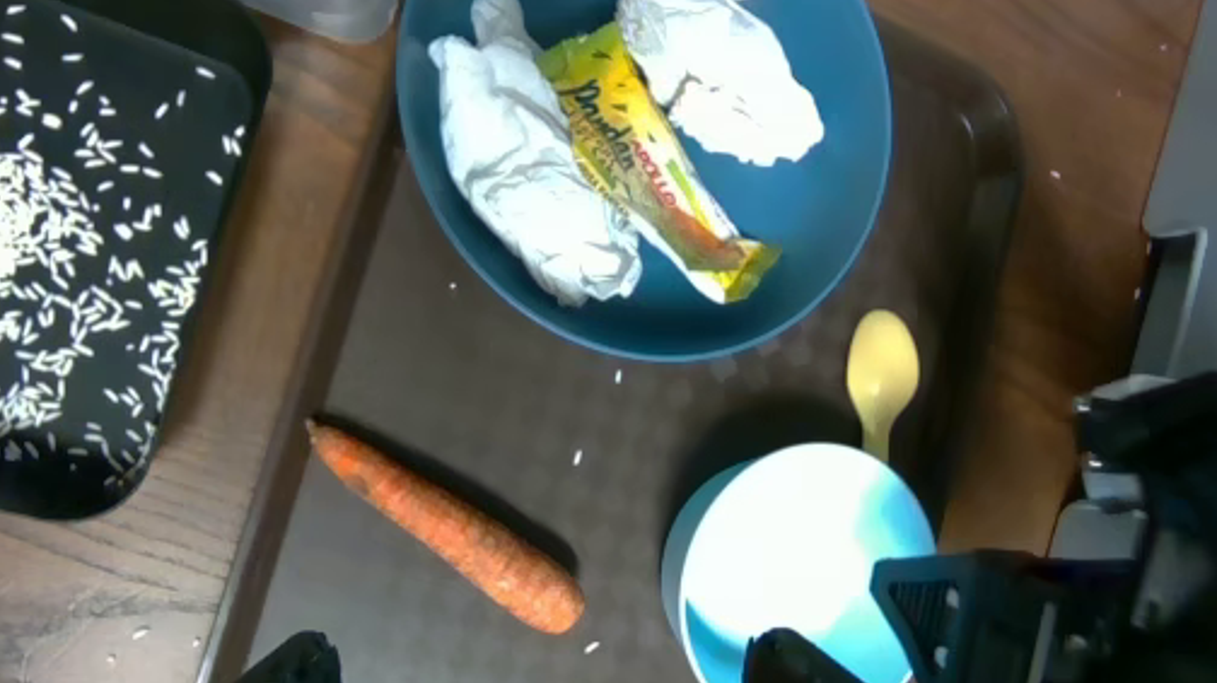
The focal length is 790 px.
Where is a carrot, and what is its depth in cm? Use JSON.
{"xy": [486, 551], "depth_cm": 30.4}
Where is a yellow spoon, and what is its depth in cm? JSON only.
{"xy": [882, 353], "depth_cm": 37.3}
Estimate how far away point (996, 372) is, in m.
0.397
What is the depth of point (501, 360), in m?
0.328
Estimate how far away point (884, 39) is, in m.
0.377
